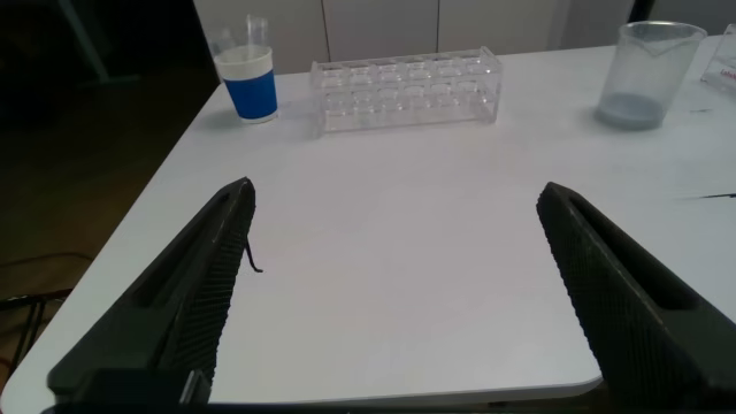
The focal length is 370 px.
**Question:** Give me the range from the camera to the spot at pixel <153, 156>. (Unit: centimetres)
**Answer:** 197.7

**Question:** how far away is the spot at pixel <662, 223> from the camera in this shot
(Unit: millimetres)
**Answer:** 329

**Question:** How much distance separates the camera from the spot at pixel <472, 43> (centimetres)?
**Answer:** 127.2

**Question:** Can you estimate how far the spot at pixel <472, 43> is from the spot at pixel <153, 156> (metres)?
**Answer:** 1.677

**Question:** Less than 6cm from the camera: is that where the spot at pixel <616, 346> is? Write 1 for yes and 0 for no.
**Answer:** 0

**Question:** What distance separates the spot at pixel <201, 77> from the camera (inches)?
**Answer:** 108.1

